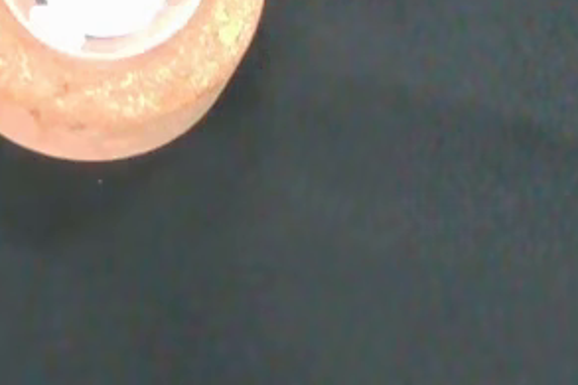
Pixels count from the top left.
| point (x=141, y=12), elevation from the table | 1.3 inches |
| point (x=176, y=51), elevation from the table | 1.1 inches |
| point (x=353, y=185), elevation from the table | 0.0 inches |
